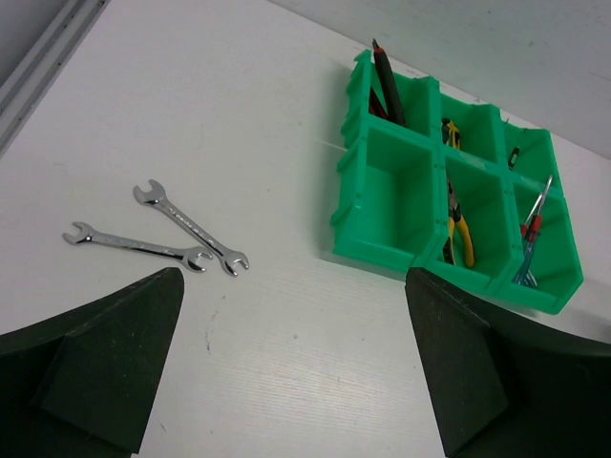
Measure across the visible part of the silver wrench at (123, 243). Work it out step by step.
Real size: about 12.4 cm
Edge pixels: (77, 234), (199, 259)
Size in pixels = sqrt((199 - 77)^2 + (259 - 234)^2) = 125 px
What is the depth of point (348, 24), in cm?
65.5
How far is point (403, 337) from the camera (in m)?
0.466
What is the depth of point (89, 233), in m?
0.382
